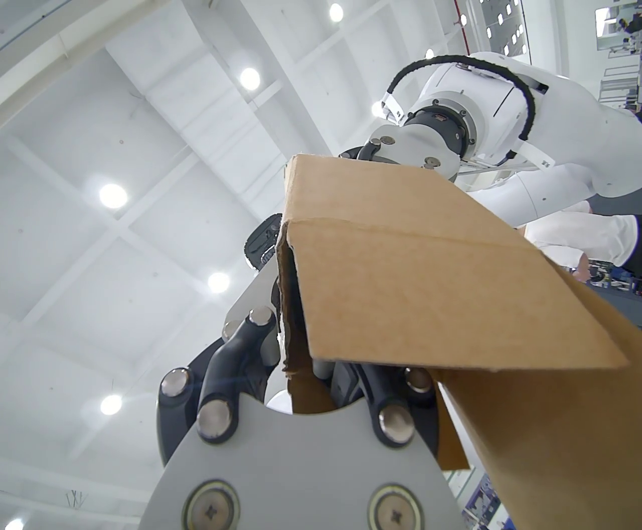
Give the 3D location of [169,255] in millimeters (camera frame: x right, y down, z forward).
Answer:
(-2097, -65, 3653)

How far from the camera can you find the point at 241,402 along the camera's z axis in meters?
0.066

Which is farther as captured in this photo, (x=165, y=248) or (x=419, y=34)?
(x=419, y=34)

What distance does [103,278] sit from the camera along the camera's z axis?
11.230ft

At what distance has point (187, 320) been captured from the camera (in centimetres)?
405.2

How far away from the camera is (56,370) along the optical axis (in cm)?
345.9

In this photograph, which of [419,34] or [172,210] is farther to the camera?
[419,34]

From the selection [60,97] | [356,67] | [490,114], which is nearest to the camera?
[490,114]

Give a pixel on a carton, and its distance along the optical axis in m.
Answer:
(402,271), 0.077 m

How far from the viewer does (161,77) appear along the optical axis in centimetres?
305.5

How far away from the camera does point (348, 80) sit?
402.5 centimetres

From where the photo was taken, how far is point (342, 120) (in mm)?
4185

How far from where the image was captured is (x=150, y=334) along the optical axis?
397.2cm

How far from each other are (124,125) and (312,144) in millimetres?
2683

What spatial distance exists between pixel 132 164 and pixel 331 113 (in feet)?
10.401

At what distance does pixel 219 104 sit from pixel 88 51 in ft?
4.990

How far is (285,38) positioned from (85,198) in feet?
12.033

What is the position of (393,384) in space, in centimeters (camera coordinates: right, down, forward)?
(2.4, 3.5, 6.7)
